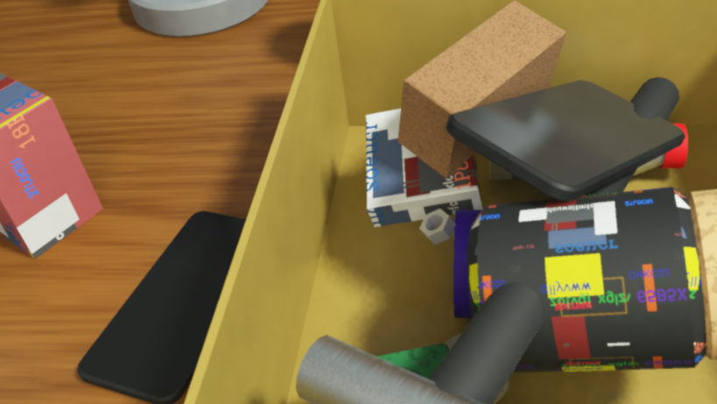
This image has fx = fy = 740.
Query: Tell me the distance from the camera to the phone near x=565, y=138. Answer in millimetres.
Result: 370
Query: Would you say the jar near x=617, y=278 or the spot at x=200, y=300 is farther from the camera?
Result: spot at x=200, y=300
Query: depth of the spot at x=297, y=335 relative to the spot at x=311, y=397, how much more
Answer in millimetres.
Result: 147
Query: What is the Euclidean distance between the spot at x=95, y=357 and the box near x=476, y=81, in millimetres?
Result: 272
